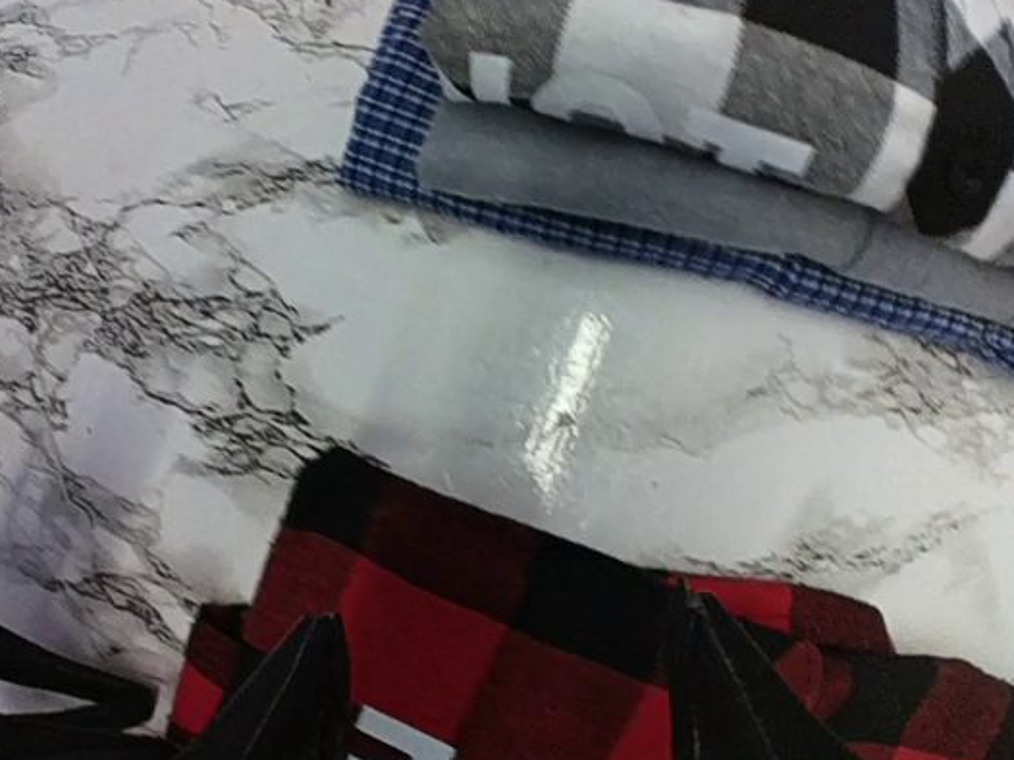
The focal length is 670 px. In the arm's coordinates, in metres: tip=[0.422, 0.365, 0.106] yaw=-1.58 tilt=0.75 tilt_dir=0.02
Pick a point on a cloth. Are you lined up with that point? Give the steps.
Cloth: at (398, 101)
Spot straight below the gripper: (495, 601)
Error right in the picture ≈ -0.028 m
Error up in the picture ≈ 0.145 m
Picture right, in the arm's axes = (cos(yaw), sin(yaw)) = (cos(-1.58), sin(-1.58)) = (-0.009, -1.000)
Picture up, in the arm's axes = (-sin(yaw), cos(yaw)) = (1.000, -0.009)
Move = error right × picture right + error up × picture up = -0.028 × (-0.009, -1.000) + 0.145 × (1.000, -0.009) = (0.145, 0.027) m
Goal = tip + move = (0.422, 0.365) + (0.145, 0.027) = (0.567, 0.392) m
Distance to move = √(0.145² + 0.027²) = 0.147 m
Lined up (within 0.02 m)? 0.147 ≥ 0.02, so no
